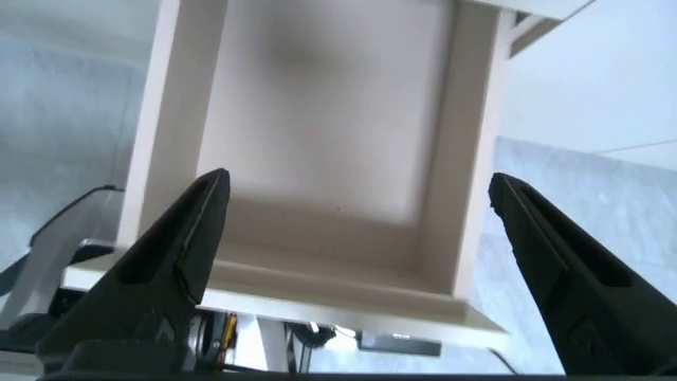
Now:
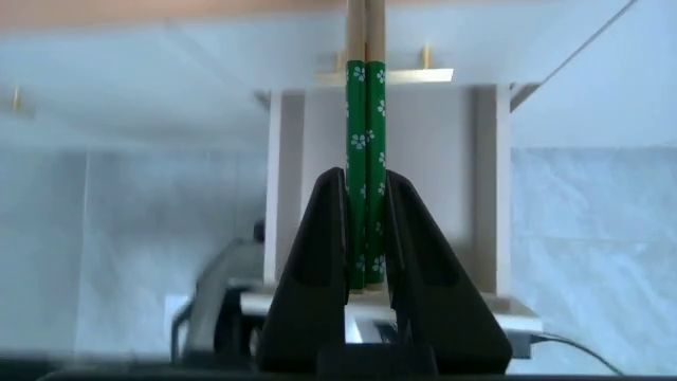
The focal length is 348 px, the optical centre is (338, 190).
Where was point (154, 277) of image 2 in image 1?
out of view
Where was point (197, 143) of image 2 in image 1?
[59, 40]
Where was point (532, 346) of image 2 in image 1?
[442, 346]
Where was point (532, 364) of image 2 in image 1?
[439, 361]
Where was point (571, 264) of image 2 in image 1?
[494, 262]
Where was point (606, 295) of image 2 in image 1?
[519, 297]
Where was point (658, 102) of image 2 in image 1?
[649, 90]
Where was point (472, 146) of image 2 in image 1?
[436, 108]
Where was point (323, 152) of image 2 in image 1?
[243, 78]
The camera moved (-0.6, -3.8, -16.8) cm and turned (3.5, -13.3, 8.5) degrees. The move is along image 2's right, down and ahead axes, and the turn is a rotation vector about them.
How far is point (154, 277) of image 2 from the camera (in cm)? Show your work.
Match in image 1: out of view, so can't triangulate
Estimated depth ≈ 112.1 cm
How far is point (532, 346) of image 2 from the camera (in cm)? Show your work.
Match in image 1: (442, 346)
Lens distortion: small
Without the rotation = (442, 346) rotated by (-3.5, 13.3, -8.5) degrees = (572, 366)
Parallax in x = 572 - 532 = 40 px
Pixels from centre = 572 - 338 = 234 px
Depth = (focal length · move right - pixels from centre · move ahead) / parallax = (348 · (-0.6) - 234 · (-16.8)) / 40 = (-208.8 - (-3931.2)) / 40 = 3722.4 / 40 = 93.1 cm
